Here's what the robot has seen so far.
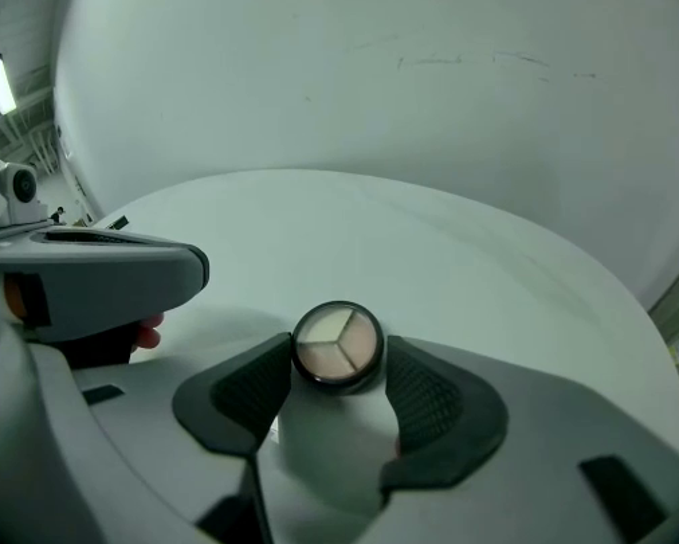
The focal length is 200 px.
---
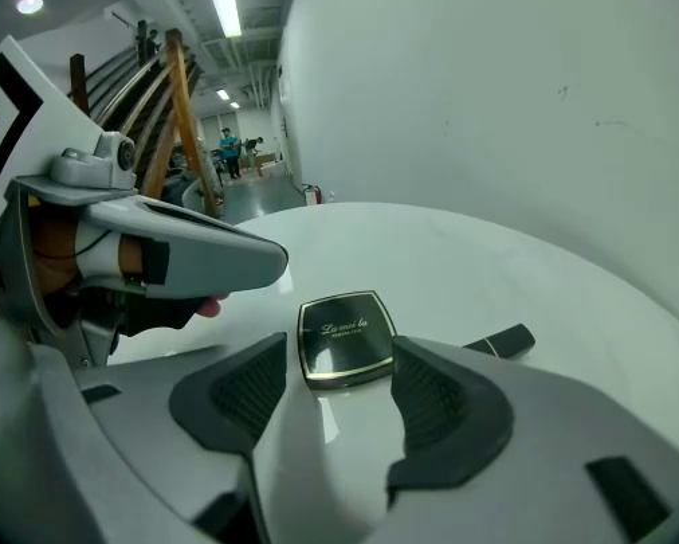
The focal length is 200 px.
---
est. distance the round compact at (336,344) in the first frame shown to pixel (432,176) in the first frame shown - 31.6 cm.
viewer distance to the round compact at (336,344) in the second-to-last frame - 10.2 cm.
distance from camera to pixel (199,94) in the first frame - 30.6 cm.
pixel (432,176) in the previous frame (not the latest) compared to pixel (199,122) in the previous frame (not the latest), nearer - Pixel (432,176) in the previous frame (not the latest).
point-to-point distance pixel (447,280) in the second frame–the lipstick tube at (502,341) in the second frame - 8.8 cm.
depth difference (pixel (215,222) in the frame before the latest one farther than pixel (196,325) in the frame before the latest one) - 11.6 cm.
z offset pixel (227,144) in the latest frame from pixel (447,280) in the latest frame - 293.3 cm.
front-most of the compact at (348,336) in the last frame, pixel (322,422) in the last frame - Pixel (322,422) in the last frame.
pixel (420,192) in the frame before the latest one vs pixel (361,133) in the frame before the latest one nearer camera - Pixel (420,192) in the frame before the latest one.
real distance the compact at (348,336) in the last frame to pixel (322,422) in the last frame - 5.8 cm.
